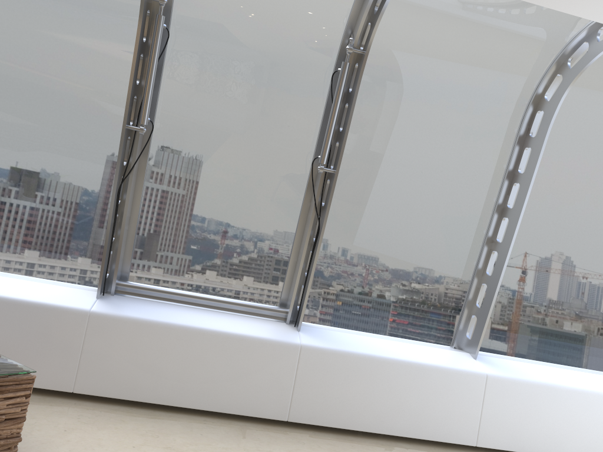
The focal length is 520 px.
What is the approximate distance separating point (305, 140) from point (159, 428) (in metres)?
2.32

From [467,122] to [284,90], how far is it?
4.93ft

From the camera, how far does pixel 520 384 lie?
4229mm

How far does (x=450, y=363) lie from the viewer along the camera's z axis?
421 centimetres

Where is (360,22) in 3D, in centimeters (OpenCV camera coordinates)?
(41, -142, 363)

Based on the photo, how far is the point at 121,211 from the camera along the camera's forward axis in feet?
13.2

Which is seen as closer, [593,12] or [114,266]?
[593,12]

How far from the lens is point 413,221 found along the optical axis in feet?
14.3

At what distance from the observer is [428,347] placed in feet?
14.5

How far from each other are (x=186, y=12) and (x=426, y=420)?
3.56m

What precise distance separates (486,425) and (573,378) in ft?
3.16

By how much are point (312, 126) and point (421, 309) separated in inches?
72.9

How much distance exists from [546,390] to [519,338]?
586mm

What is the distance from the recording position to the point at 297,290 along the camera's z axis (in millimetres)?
4354

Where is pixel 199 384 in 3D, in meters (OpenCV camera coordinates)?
(-0.74, 1.15, 3.79)

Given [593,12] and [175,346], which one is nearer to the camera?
[593,12]

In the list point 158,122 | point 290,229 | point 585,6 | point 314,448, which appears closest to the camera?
point 585,6

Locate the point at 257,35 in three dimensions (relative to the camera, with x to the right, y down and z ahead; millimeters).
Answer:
(-324, -1412, 3858)

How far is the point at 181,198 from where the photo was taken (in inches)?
161

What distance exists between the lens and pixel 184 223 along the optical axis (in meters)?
4.15

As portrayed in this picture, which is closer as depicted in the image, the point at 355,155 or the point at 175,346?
the point at 175,346

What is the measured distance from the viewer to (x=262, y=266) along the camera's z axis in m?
4.31

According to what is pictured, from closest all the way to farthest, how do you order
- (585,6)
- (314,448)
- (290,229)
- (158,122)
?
(585,6) < (314,448) < (158,122) < (290,229)
